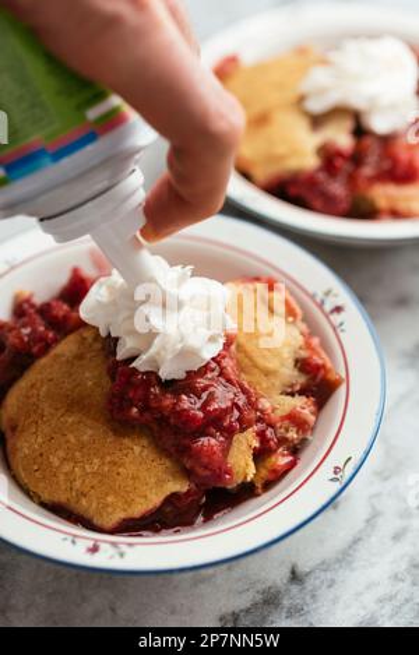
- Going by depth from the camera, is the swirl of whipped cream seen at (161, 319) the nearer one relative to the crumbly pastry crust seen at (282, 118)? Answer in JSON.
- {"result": true}
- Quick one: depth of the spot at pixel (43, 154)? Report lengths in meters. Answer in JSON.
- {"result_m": 0.412}
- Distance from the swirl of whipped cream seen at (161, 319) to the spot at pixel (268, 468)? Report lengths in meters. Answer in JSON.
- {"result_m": 0.072}
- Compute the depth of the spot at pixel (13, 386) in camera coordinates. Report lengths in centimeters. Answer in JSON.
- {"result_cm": 52.9}
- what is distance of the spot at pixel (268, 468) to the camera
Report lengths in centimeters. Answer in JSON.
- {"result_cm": 49.8}
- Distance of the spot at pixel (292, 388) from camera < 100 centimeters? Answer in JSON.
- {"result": true}
